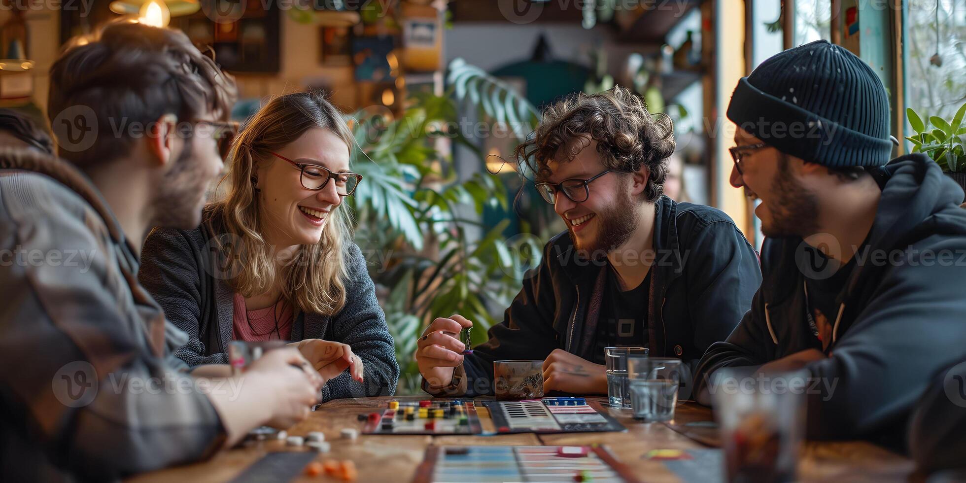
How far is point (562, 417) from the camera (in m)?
1.337
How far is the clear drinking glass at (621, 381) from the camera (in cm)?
148.3
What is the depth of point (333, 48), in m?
5.668
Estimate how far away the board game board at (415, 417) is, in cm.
130.9
